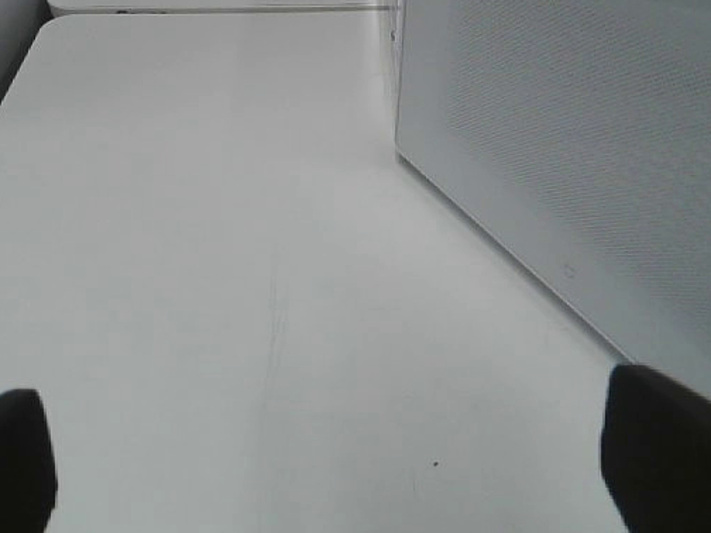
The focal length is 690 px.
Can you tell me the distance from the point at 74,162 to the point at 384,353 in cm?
30.3

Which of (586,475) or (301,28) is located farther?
(301,28)

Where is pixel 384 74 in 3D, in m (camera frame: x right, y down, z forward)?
(0.026, -0.174, 0.630)

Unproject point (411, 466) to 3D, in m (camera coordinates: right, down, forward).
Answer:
(0.031, 0.110, 0.387)

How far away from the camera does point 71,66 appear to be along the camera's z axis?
0.638 metres

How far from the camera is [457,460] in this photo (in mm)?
390

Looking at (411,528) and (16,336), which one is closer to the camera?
(411,528)

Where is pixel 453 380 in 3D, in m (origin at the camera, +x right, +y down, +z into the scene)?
(0.059, 0.068, 0.423)

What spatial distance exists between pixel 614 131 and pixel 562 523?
200 millimetres

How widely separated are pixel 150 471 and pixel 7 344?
13.6cm

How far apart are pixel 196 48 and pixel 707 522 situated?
643 mm

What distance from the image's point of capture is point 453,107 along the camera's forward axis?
45.2 cm

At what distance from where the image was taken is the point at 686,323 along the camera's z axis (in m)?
0.340

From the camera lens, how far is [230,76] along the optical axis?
24.73 inches

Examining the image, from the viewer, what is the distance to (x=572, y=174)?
373 millimetres

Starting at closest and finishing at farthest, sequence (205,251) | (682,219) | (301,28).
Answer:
(682,219)
(205,251)
(301,28)

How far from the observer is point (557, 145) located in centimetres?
37.5

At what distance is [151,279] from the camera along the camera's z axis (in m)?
0.473

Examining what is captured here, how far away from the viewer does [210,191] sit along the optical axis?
0.531 meters

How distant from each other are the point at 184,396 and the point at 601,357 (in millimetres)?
254

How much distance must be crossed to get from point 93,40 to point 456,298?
1.475 feet

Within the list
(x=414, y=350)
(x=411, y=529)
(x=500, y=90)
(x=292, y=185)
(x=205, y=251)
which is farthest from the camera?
(x=292, y=185)

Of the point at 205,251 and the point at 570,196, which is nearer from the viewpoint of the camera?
the point at 570,196
